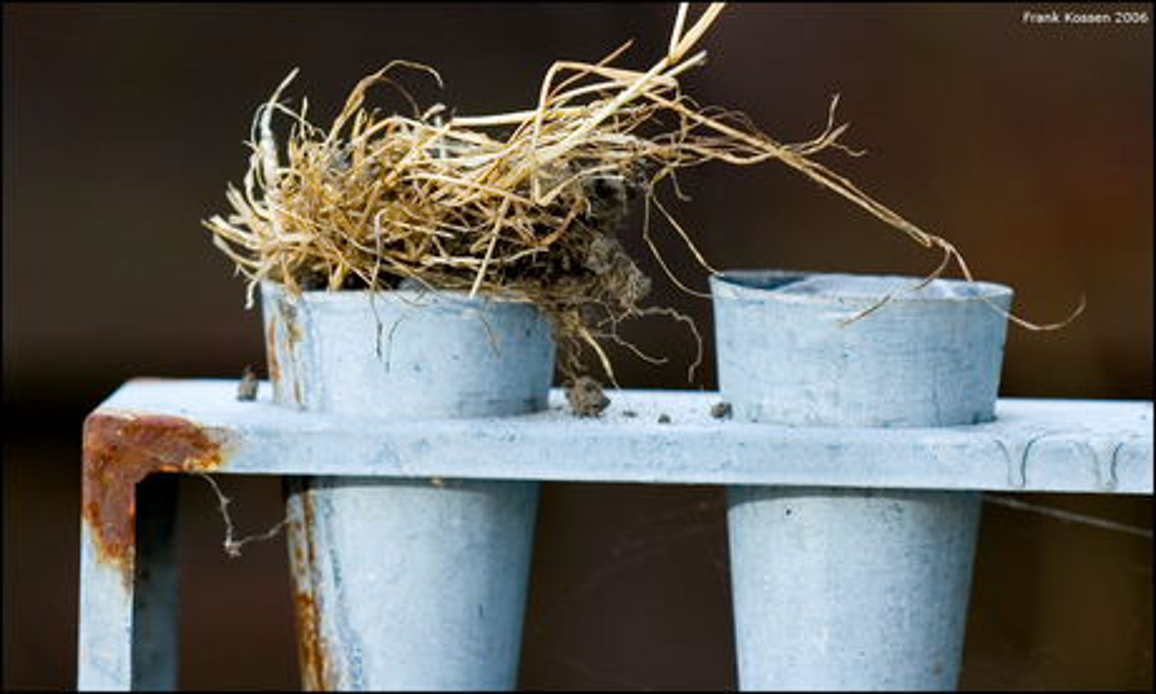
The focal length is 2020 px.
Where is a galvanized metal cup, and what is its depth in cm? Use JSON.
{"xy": [858, 355], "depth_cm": 52.8}
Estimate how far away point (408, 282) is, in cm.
54.3
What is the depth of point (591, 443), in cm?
52.8
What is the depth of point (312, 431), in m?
0.53
